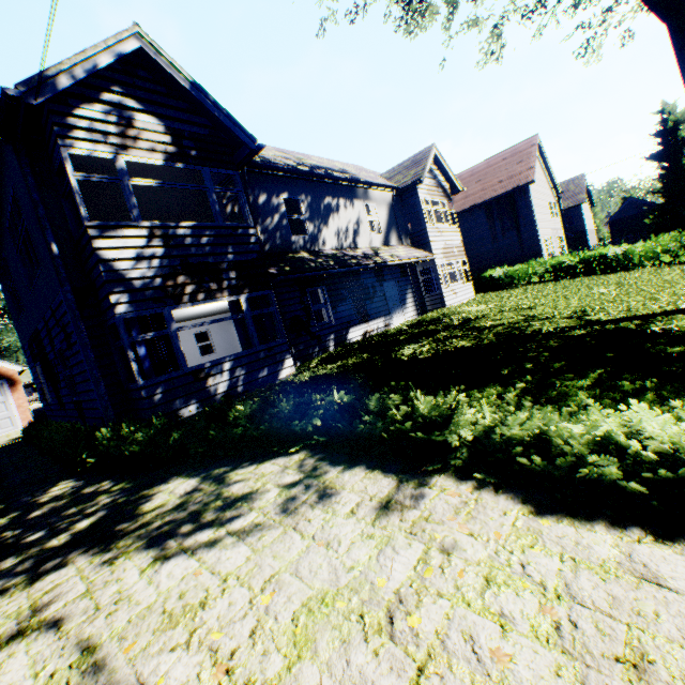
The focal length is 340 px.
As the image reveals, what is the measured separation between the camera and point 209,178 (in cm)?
920

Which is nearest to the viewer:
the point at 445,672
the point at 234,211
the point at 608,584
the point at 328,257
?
the point at 445,672

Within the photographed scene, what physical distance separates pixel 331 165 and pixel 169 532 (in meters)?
19.4

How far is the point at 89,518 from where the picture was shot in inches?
191

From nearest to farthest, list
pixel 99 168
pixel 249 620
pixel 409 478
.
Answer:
pixel 249 620 → pixel 409 478 → pixel 99 168

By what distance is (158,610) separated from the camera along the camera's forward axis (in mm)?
2836

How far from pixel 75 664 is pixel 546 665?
3.21 meters

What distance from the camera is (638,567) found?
94.3 inches

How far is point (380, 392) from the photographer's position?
632 cm

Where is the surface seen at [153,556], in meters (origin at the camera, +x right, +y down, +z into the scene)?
(-1.94, 2.20, 3.53)

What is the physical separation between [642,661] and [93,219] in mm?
20173

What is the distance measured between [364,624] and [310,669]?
0.43 meters

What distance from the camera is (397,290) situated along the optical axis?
1720 cm

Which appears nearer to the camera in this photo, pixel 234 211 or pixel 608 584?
pixel 608 584

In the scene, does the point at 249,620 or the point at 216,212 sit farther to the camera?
the point at 216,212

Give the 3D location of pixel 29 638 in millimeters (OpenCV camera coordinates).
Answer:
(-2574, 2434, 2816)

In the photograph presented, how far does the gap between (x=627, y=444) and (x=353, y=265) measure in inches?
425

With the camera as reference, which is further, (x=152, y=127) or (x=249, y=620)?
(x=152, y=127)

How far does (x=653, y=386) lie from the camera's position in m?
4.54

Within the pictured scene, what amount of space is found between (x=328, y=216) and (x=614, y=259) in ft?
58.8

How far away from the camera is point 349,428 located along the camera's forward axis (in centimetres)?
491

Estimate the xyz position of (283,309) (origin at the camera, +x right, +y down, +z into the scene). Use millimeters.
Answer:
(-2053, -1128, 11836)

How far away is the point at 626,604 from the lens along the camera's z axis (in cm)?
217
